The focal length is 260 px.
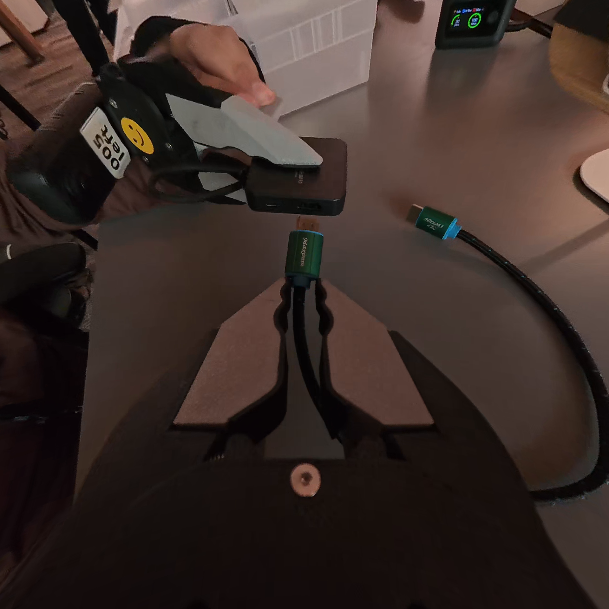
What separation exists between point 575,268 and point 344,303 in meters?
0.195

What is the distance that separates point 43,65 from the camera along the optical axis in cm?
305.0

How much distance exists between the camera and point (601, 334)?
164 mm

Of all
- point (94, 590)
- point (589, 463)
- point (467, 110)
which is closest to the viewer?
point (94, 590)

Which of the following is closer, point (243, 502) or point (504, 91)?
point (243, 502)

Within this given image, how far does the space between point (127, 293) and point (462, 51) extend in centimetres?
49.2

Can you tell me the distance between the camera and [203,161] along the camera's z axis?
0.623 feet

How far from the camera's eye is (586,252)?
188 millimetres

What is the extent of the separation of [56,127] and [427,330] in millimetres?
276

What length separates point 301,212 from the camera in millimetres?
157

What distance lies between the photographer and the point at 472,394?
165mm

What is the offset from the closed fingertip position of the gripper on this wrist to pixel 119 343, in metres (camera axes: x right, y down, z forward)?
(-0.170, 0.049, 0.082)

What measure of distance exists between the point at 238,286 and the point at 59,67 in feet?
15.370

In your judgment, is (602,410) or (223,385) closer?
(223,385)

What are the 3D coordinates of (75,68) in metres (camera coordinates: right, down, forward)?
(-2.504, -2.577, 2.796)

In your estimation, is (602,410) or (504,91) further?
(504,91)

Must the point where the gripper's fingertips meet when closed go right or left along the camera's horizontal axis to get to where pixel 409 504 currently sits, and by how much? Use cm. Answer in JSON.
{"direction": "right", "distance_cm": 2.0}

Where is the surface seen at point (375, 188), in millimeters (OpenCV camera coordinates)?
(71, -115, 255)

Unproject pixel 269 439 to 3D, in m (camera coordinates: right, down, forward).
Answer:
(-0.024, 0.093, 0.176)

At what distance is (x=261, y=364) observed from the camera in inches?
3.16

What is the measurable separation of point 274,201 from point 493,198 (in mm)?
199

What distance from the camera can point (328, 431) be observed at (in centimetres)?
17.2

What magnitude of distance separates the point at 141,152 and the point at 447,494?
273 mm

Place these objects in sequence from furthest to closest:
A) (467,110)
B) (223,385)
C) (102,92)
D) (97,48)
1. (97,48)
2. (467,110)
3. (102,92)
4. (223,385)

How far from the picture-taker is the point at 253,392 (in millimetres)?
72

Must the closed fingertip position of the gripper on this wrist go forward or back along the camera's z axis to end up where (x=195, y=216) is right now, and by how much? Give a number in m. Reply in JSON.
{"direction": "forward", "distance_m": 0.136}

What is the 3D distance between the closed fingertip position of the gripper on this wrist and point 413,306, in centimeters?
9.6
